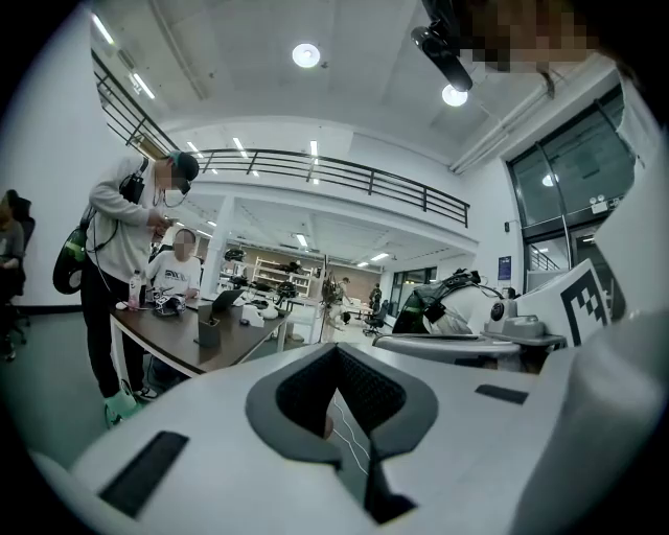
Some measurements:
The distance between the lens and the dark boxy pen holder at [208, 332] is 52.8 centimetres.
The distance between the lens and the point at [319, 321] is 310.0 centimetres.
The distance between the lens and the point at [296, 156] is 300.2 centimetres.
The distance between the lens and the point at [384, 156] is 333.8 centimetres.
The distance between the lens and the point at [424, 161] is 347.7 centimetres.
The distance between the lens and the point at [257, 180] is 263.3 centimetres.
